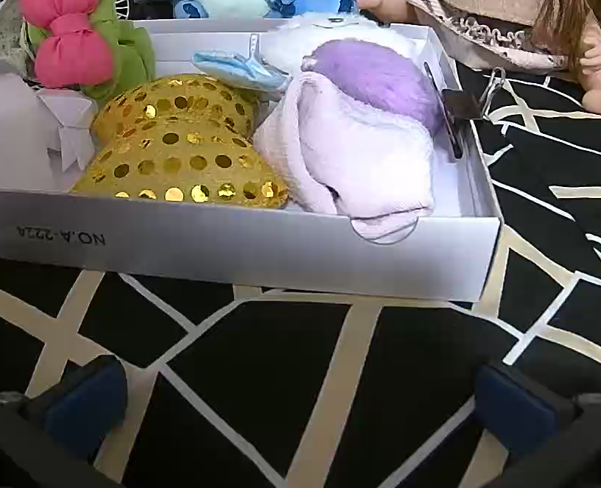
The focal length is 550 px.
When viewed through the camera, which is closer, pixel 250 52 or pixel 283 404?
pixel 283 404

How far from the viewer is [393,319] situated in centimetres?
17.4

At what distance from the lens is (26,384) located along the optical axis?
0.154 metres

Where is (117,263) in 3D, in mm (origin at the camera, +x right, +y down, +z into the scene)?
(-65, 7, 189)

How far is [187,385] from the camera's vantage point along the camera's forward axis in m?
0.155

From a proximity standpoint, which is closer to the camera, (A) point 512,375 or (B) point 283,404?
(A) point 512,375

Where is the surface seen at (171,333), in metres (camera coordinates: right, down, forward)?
(-0.041, 0.028, 0.171)

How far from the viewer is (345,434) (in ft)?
0.467

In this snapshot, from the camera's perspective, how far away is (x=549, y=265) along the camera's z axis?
0.201 m

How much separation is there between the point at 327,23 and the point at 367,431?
257 mm

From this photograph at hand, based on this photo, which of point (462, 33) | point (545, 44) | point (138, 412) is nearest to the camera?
point (138, 412)

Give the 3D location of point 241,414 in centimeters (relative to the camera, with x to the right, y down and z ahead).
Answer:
(-1.7, 4.7, 14.8)

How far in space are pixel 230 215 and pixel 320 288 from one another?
3.9 centimetres

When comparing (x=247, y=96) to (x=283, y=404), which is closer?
(x=283, y=404)

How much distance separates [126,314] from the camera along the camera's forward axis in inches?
6.99

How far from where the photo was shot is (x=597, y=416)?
83mm

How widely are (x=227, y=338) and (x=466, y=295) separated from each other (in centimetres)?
8.0

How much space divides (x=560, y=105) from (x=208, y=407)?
30.5 cm

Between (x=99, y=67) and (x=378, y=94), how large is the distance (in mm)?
139

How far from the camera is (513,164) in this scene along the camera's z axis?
26.1cm

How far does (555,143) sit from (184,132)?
203 millimetres

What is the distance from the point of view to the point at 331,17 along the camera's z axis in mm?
329

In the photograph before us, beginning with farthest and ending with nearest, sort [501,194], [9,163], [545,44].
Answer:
[545,44]
[501,194]
[9,163]
